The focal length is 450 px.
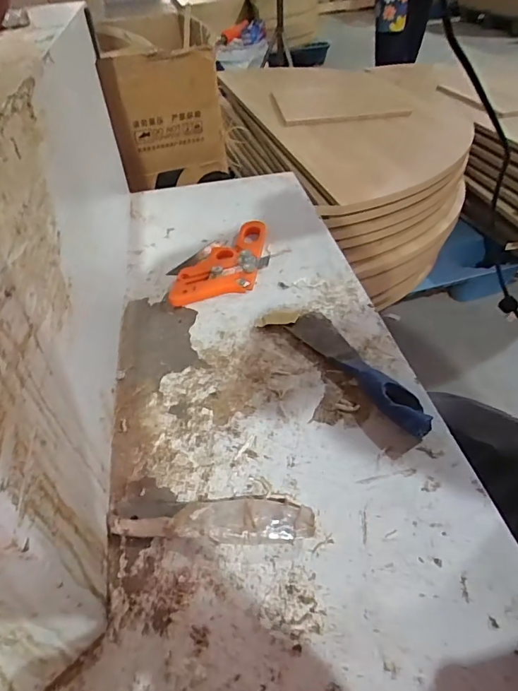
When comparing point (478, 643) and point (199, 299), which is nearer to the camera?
point (478, 643)

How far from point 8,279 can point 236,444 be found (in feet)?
0.711

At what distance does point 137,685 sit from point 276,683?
8.1 cm

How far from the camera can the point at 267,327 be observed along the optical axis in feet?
1.553

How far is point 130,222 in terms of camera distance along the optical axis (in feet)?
2.189

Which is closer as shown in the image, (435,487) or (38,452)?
(38,452)

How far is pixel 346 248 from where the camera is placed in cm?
89.2

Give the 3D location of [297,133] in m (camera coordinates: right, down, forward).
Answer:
(0.095, -0.524, 1.107)

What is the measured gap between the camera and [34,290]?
26.2 cm

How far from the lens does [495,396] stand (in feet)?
3.411

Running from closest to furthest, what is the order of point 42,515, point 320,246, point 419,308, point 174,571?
point 42,515 → point 174,571 → point 320,246 → point 419,308

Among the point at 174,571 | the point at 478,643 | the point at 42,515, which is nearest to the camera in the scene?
the point at 42,515

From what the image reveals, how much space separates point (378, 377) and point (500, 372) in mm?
821

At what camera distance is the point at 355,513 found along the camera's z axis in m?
0.327

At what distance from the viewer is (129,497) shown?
34.7 cm

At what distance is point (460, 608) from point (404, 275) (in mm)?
827

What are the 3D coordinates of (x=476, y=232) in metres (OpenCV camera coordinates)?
(0.632, -0.329, 1.295)

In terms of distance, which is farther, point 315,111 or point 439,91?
point 439,91

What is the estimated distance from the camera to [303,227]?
0.628 meters

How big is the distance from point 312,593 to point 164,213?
0.553 m

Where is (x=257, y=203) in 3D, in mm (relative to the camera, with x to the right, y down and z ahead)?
(-2, -218, 683)

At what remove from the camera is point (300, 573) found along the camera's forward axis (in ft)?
0.985

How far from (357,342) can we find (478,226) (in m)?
1.057
